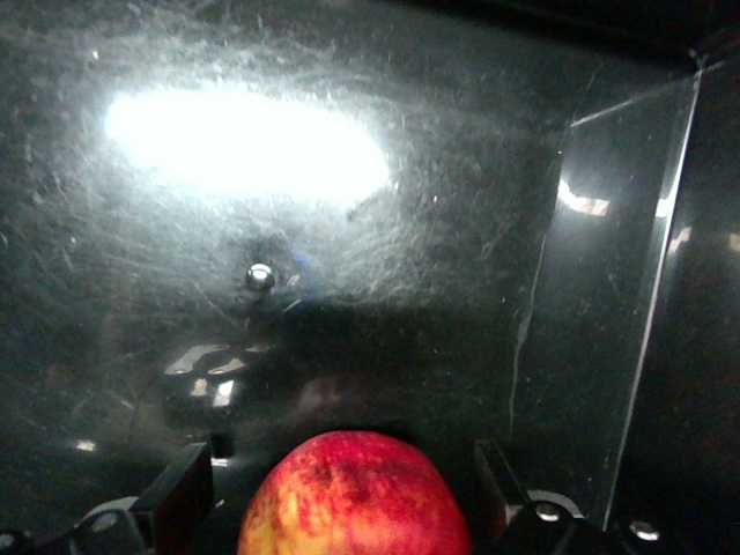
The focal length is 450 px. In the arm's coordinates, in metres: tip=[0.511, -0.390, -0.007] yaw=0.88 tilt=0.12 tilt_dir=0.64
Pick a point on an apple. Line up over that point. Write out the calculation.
Apple: pixel (350, 491)
Spot straight below the gripper: (345, 451)
Offset right in the picture ≈ 0.000 m
Offset up in the picture ≈ 0.010 m (measured parallel to the ground, though from here the point appears below the landing spot)
Picture right, in the arm's axes = (cos(yaw), sin(yaw)) = (cos(0.88), sin(0.88)) = (0.637, 0.771)
Picture up, in the arm's axes = (-sin(yaw), cos(yaw)) = (-0.771, 0.637)
Move = offset right × picture right + offset up × picture up = 0.000 × (0.637, 0.771) + 0.010 × (-0.771, 0.637) = (-0.008, 0.006) m
Goal = tip + move = (0.511, -0.390) + (-0.008, 0.006) = (0.503, -0.384) m
Distance to move = √((-0.008)² + 0.006²) = 0.010 m
Lined up before moving (within 0.02 m)? 0.010 < 0.02, so yes
